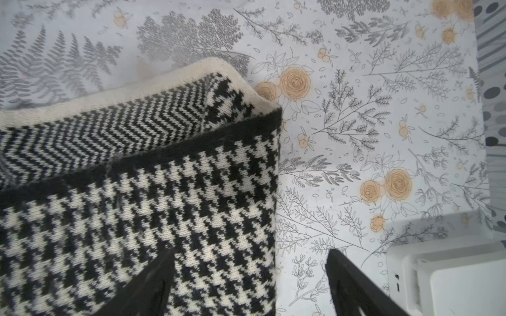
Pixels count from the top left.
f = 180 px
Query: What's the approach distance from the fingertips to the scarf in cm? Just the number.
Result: 9.3
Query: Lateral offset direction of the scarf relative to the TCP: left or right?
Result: left
